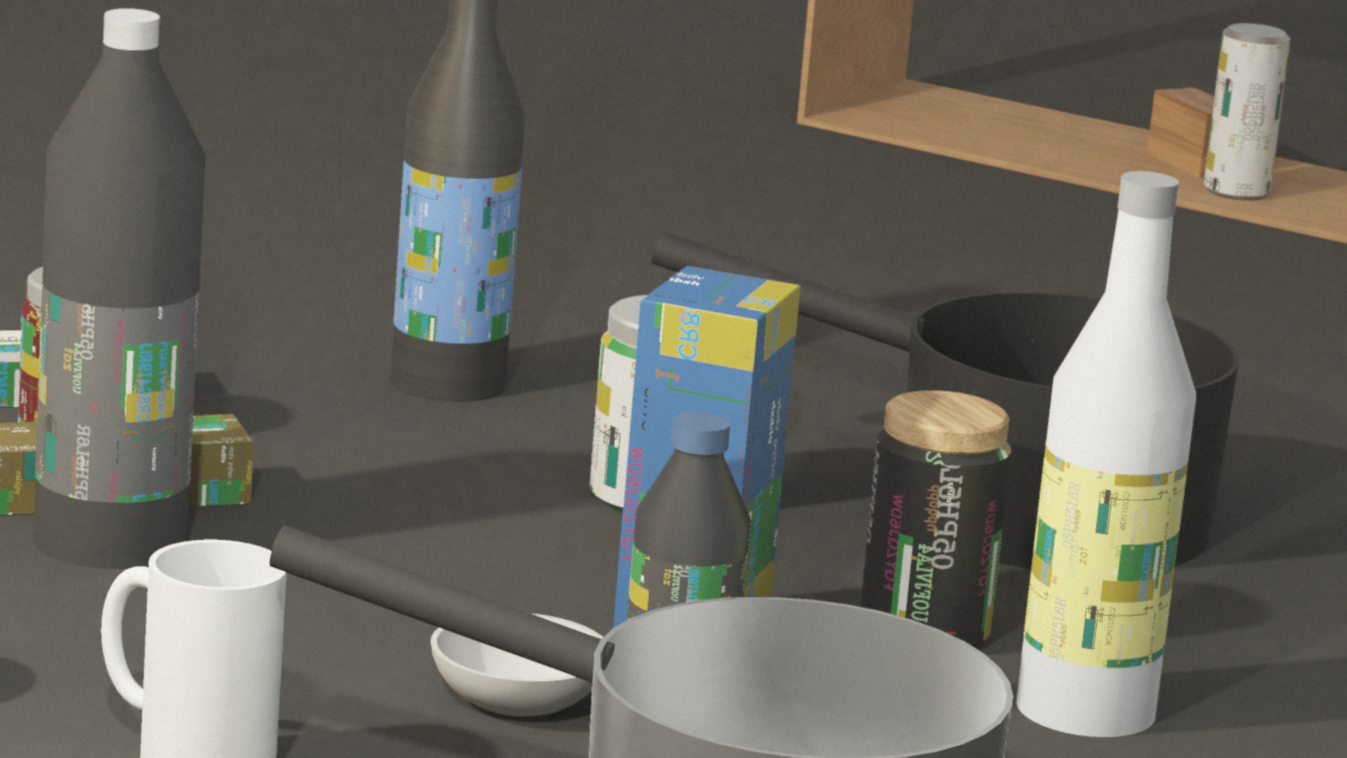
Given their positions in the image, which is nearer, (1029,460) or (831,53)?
(1029,460)

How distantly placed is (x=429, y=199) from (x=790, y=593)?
0.407 meters

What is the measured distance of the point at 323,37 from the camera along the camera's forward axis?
11.674 feet

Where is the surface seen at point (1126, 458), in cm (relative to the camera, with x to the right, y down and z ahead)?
(23.8, 4.2, 214.9)

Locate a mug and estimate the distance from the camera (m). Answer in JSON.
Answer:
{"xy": [204, 650], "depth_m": 2.005}

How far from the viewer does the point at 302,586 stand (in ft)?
7.592

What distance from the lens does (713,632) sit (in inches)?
79.93

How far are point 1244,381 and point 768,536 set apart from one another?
25.94 inches

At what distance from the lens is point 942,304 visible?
8.346 feet

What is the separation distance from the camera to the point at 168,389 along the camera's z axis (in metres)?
2.297

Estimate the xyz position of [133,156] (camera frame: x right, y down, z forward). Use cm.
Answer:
(-29.7, -12.2, 224.6)

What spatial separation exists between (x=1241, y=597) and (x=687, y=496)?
0.460m

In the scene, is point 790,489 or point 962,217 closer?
point 790,489

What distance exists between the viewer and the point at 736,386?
2.186m

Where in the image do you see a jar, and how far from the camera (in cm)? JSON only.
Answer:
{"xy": [938, 512], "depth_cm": 226.0}

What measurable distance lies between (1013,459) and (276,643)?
1.850 ft

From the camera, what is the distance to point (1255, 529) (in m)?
2.536

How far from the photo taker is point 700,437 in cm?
210.1

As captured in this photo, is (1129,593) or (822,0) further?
(822,0)
